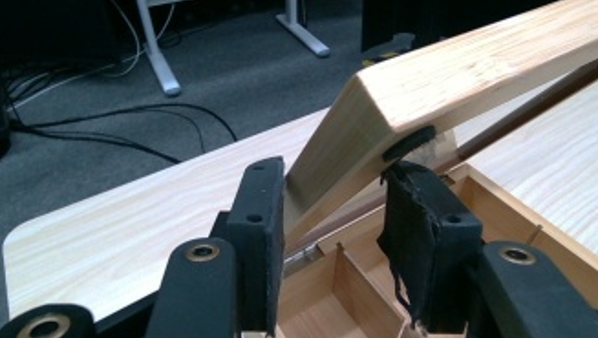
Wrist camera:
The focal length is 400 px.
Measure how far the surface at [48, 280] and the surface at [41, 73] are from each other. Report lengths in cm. The distance is about 194.5 cm.
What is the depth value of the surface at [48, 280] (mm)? Estimated at 352 mm.
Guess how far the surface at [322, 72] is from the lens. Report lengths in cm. The camera is 190.2 cm from the surface at [322, 72].
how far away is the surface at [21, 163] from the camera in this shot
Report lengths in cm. It's roughly 142.9 cm from the lens.
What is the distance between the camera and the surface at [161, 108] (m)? It's about 1.683 m away.
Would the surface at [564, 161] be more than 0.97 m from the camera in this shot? No.
